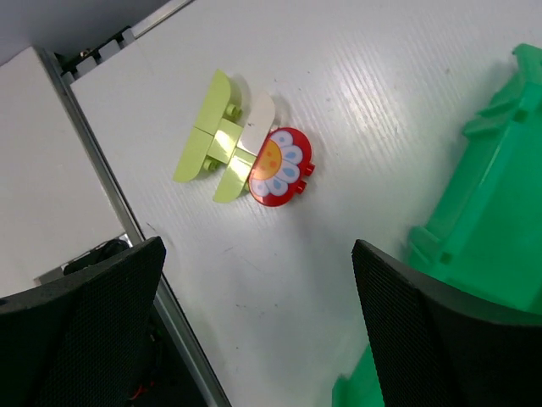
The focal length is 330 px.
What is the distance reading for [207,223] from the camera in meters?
0.306

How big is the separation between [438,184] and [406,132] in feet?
0.159

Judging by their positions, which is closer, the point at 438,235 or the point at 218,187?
the point at 438,235

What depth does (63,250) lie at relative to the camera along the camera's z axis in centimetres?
33.1

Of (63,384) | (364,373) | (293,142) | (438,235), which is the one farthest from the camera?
(364,373)

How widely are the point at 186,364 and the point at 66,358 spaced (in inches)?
10.61

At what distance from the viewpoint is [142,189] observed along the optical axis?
1.030 feet

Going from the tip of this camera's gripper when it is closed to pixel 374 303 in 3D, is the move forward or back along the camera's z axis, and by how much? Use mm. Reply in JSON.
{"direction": "back", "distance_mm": 30}

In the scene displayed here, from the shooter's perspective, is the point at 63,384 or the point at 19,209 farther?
the point at 19,209

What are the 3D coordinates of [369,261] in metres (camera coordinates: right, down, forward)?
(0.038, 0.021, 0.127)

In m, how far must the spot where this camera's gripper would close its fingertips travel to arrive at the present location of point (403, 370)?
0.076

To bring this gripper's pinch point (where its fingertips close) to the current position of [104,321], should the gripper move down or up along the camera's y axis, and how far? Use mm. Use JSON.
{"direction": "down", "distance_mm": 17}

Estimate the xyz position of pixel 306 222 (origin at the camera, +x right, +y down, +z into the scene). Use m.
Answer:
(0.032, 0.015, 0.289)

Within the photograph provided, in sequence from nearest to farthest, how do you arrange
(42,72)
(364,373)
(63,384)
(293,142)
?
(63,384), (293,142), (364,373), (42,72)

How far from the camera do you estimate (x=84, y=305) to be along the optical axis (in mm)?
88

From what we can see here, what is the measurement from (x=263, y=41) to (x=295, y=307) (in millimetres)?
232

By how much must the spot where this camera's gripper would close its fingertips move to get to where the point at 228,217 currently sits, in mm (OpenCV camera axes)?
(-32, -7, 153)

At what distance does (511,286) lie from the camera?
261mm

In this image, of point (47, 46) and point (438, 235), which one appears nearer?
point (438, 235)

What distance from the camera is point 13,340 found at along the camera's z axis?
0.064 m

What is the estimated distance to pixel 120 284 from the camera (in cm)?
10.9

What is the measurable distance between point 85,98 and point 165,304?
211 mm

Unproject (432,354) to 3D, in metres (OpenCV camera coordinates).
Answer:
(0.039, 0.035, 0.078)

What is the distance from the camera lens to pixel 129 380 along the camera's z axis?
4.68 inches

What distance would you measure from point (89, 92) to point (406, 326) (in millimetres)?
333

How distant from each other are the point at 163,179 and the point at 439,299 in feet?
0.888

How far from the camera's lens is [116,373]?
10.7cm
